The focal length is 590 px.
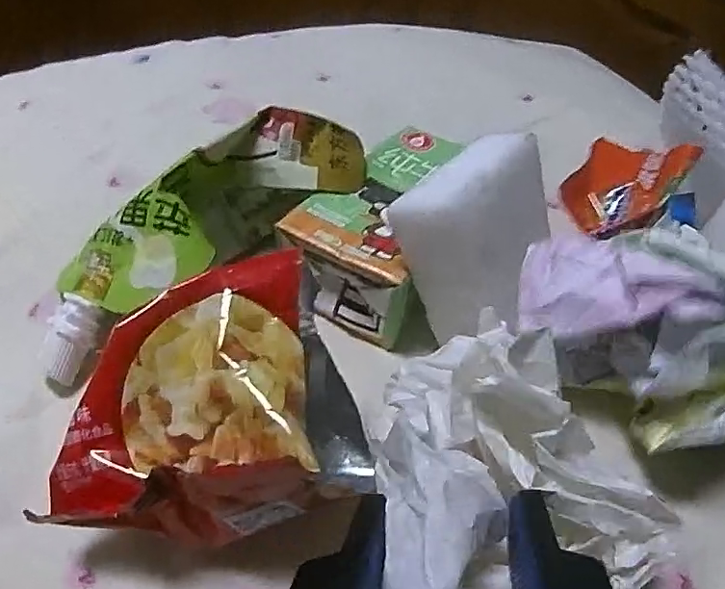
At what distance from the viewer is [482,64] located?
14.14 inches

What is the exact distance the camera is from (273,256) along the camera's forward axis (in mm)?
131

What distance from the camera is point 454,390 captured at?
123mm

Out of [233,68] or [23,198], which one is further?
[233,68]

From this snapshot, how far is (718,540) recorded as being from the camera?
143 millimetres

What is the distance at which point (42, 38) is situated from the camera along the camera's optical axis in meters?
1.133

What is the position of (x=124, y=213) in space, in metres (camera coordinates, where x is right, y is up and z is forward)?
(-0.074, 0.026, 0.174)

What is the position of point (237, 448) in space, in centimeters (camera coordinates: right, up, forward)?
(-2.4, -2.9, 11.0)

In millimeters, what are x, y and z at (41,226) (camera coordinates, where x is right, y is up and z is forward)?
(-137, 32, 226)

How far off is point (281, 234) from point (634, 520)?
0.131 metres

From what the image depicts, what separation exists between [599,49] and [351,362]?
2.319ft

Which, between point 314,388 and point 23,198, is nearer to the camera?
point 314,388

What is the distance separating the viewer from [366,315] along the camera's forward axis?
187 mm

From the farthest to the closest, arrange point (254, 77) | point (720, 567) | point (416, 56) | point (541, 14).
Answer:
point (541, 14), point (416, 56), point (254, 77), point (720, 567)

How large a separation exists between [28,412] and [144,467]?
0.259 feet

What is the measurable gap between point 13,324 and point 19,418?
4.2cm

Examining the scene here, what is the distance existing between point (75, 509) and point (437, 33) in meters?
0.380

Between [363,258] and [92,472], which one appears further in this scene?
[363,258]

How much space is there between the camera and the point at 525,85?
0.342m

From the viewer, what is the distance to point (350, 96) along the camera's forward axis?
1.035 ft

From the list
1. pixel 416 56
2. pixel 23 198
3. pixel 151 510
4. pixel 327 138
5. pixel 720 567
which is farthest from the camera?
pixel 416 56

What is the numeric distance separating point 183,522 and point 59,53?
4.677 ft

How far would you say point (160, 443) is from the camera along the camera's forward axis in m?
0.114
